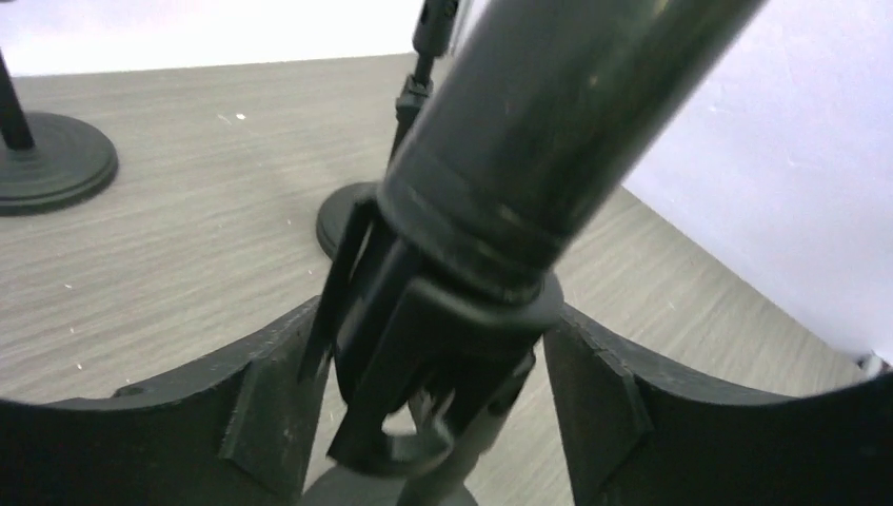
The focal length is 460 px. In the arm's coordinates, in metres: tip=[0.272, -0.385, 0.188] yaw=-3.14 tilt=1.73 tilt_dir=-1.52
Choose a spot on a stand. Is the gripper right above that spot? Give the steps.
Stand: pixel (60, 157)
Going straight down, the gripper lands at: (355, 503)
Error right in the image ≈ -0.262 m
Error up in the image ≈ 0.206 m
Image right, in the arm's axes = (cos(yaw), sin(yaw)) = (cos(-3.14), sin(-3.14)) = (-1.000, -0.002)
Image up, in the arm's axes = (-sin(yaw), cos(yaw)) = (0.002, -1.000)
Move = error right * image right + error up * image up = -0.262 * (-1.000, -0.002) + 0.206 * (0.002, -1.000) = (0.262, -0.205) m
New position = tip + move = (0.272, -0.385) + (0.262, -0.205) = (0.534, -0.590) m
Distance to move = sqrt(0.262^2 + (-0.205)^2) = 0.333 m
Lined up (within 0.02 m)? 0.333 >= 0.02, so no
